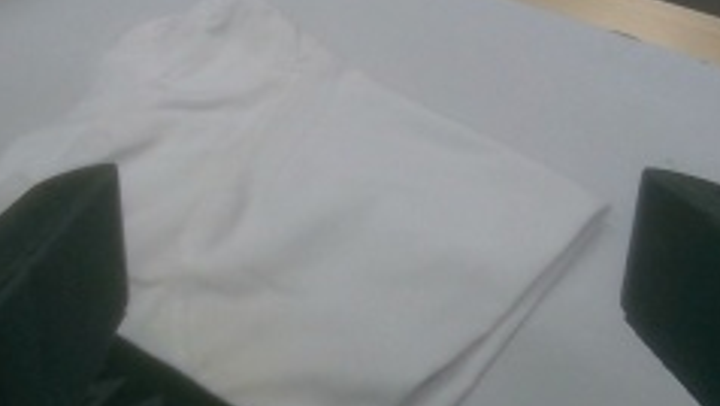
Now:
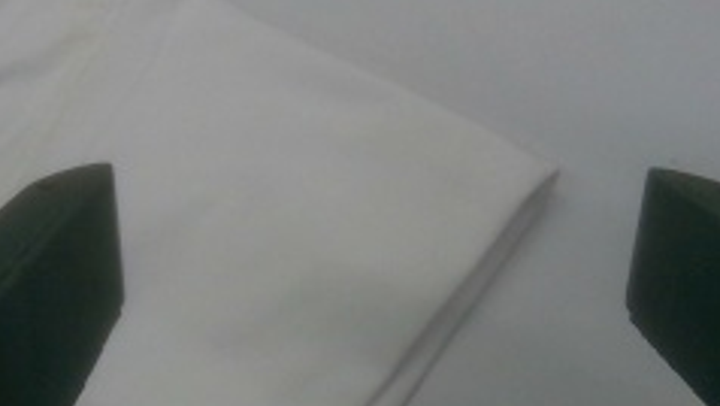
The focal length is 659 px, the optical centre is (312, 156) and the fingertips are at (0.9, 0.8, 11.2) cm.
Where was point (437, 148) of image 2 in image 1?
[525, 184]
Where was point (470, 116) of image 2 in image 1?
[546, 168]
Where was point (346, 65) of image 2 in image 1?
[458, 127]
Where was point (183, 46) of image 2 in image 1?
[346, 103]
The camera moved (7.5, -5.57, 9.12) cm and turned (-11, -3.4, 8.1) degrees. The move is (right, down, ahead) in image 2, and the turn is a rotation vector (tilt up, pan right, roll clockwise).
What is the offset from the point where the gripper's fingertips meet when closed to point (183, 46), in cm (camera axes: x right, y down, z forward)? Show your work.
In image 1: (346, 103)
Lens distortion: small
With the camera's turn undone = (346, 103) rotated by (11, 3.4, -8.1) degrees = (370, -35)
Parallax in x = 370 - 183 = 187 px
Pixels from centre = 370 - 312 = 58 px
Depth = (focal length * move right - pixels from centre * move ahead) / parallax = (659 * 7.5 - 58 * 9.12) / 187 = (4942.5 - 528.96) / 187 = 4413.54 / 187 = 23.6 cm
Right of the camera = (x - centre x) * depth / focal length = (183 - 312) * 23.6 / 659 = -4.6 cm
Down from the camera = (y - centre y) * depth / focal length = (46 - 156) * 23.6 / 659 = -3.9 cm
Offset = (right, down, depth) - fingertips = (-4.6, -3.9, 23.6) - (0.9, 0.8, 11.2) = (-5.5, -4.7, 12.4) cm
If I closed now, would that point be between the fingertips? no
